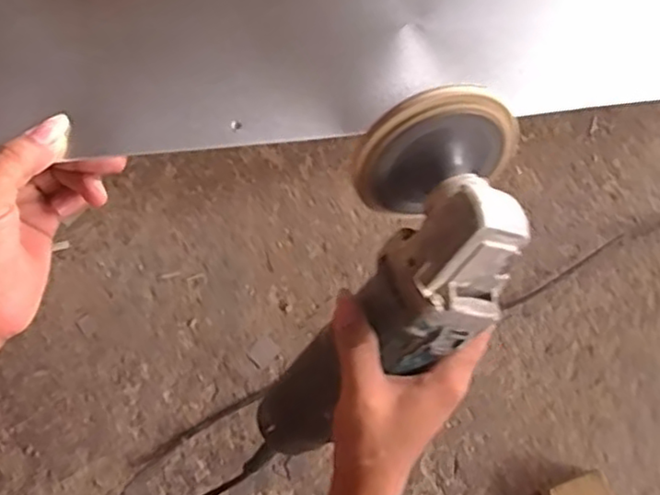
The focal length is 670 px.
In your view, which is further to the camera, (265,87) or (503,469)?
(503,469)

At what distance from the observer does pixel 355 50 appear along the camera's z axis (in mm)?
408

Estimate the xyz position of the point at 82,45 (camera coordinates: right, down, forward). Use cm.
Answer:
(-14.5, -11.8, 38.6)

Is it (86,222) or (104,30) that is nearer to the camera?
(104,30)

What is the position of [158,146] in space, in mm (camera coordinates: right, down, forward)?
(-98, -57, 377)

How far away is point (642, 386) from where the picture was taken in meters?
0.752

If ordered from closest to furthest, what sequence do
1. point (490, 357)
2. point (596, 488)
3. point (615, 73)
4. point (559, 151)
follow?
point (615, 73)
point (596, 488)
point (490, 357)
point (559, 151)

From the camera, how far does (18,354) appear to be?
736mm

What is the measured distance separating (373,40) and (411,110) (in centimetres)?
5.7

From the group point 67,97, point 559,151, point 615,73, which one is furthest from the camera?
point 559,151

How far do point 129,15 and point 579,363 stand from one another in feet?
2.006

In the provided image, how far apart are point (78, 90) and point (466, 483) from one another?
550mm

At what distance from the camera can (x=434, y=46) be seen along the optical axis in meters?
0.413

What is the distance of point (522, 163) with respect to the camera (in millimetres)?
837

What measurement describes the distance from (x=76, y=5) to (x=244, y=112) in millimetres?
118

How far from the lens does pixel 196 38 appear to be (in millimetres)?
397

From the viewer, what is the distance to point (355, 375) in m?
0.391

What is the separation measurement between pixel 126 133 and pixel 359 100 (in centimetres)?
13.8

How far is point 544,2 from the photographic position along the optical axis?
429 mm

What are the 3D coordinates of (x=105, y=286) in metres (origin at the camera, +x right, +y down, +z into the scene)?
(-0.263, 0.046, 0.771)

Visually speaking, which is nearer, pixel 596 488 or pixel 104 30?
pixel 104 30

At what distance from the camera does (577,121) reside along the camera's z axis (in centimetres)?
87.9

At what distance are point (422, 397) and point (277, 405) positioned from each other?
0.121 meters
